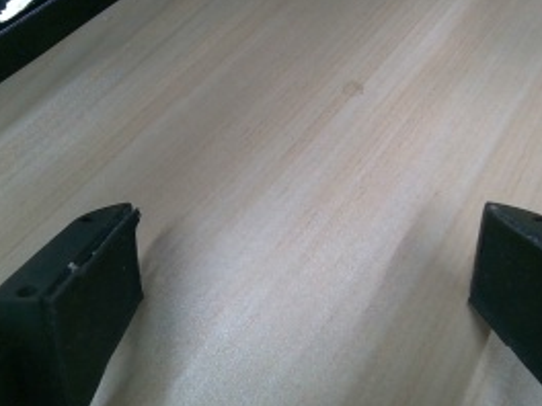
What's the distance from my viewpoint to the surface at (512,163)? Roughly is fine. The depth is 122 millimeters.
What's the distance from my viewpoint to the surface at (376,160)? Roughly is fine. The depth is 121 millimeters.
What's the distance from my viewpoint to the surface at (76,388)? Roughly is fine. The depth is 65 millimeters.
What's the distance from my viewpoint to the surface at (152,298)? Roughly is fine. The depth is 102 millimeters.
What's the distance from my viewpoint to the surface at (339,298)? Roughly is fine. The depth is 103 millimeters.
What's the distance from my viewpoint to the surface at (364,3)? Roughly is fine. The depth is 153 millimeters.
